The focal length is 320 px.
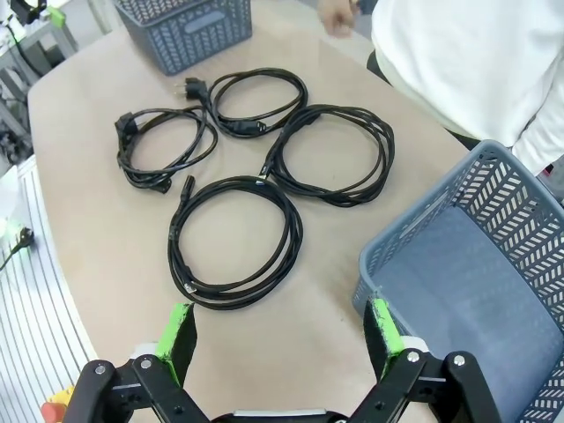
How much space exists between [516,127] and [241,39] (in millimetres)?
533

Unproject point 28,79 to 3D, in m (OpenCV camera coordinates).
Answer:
(-1.741, -0.958, 1.525)

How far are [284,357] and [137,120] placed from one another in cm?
44.6

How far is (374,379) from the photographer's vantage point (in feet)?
1.014

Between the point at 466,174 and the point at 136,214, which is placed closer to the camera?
the point at 466,174

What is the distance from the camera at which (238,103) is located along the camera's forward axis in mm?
493

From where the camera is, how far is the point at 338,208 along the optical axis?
0.401 metres

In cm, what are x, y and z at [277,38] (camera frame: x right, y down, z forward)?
(-1.0, -36.7, 57.4)

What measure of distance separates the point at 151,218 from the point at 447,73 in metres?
0.483

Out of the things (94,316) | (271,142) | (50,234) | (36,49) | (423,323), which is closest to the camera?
(423,323)

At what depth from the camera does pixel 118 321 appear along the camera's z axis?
35.2cm

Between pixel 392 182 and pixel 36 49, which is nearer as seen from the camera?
pixel 392 182

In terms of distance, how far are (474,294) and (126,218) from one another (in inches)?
18.64

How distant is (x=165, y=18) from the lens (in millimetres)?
423

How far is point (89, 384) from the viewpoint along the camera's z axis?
0.244 ft

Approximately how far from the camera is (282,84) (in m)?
0.508

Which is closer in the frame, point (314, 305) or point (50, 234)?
point (314, 305)

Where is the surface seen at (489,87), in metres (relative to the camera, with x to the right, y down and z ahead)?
(0.305, -0.194, 0.370)

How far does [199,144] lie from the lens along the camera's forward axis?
461 millimetres

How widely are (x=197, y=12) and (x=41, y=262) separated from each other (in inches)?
23.52

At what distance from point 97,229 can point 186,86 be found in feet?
0.887

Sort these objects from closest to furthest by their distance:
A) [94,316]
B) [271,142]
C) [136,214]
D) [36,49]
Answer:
[94,316] → [136,214] → [271,142] → [36,49]

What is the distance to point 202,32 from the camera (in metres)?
0.498
